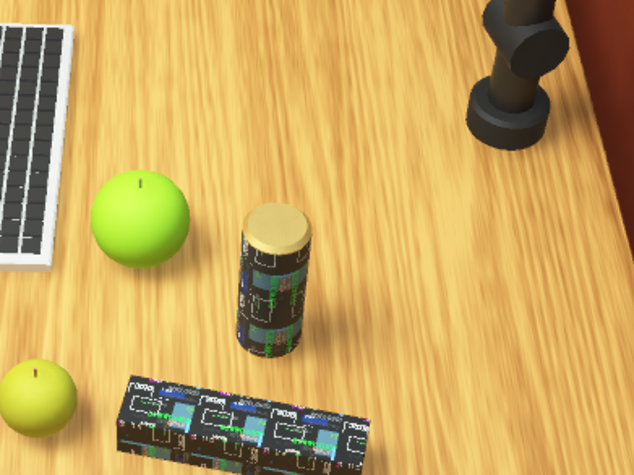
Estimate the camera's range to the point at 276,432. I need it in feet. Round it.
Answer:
The camera's distance to the point at 276,432 comes out to 4 feet.
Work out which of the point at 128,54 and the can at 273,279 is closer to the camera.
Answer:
Looking at the point at 128,54 and the can at 273,279, what sits nearer the lens is the can at 273,279.
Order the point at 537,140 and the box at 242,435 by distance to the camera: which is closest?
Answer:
Looking at the point at 537,140 and the box at 242,435, what sits nearer the lens is the box at 242,435.
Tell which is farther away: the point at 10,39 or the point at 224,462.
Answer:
Looking at the point at 10,39 and the point at 224,462, the one further back is the point at 10,39.
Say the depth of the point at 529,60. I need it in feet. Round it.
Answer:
From the viewpoint of this photo, the point at 529,60 is 5 feet away.
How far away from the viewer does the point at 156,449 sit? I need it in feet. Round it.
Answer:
As far as I can tell, the point at 156,449 is 4 feet from the camera.
